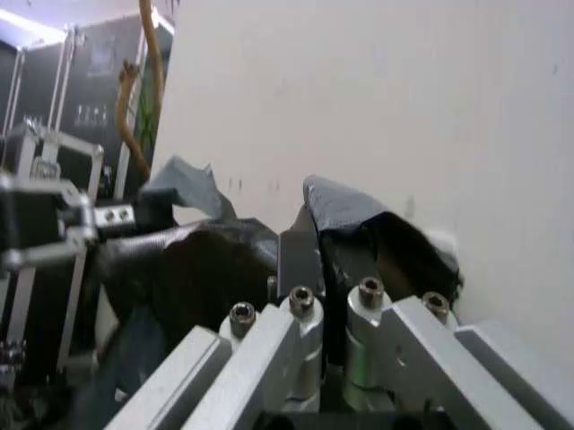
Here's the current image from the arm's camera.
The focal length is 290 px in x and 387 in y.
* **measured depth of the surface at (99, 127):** 151.7cm.
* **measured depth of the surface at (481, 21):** 48.5cm.
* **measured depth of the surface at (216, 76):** 76.5cm.
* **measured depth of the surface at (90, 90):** 160.0cm.
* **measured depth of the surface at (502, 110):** 45.5cm.
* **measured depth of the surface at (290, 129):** 63.9cm.
